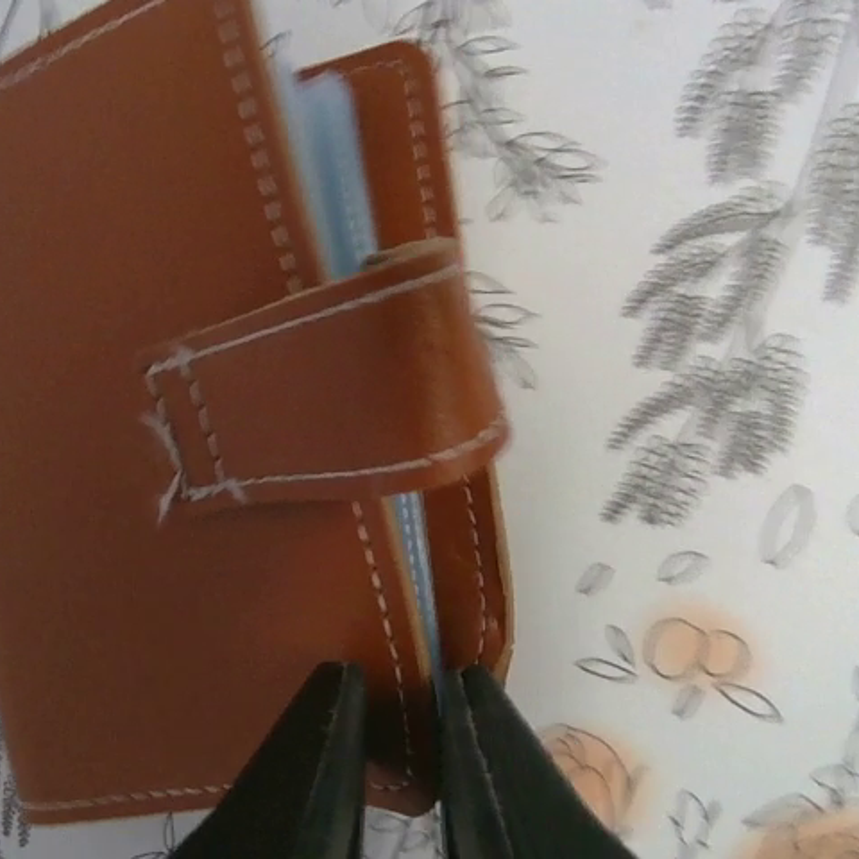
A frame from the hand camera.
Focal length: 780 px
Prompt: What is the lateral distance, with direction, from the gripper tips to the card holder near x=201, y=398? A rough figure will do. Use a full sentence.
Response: The lateral shift required before the jaws line up with the card holder near x=201, y=398 is 2 cm left.

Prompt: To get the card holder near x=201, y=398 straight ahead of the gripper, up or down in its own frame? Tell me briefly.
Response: Go up.

